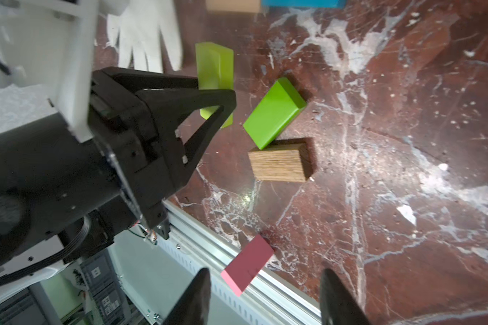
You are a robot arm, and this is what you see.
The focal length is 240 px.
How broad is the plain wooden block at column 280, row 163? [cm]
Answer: 3.2 centimeters, roughly.
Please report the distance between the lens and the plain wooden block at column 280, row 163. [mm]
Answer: 223 millimeters, roughly.
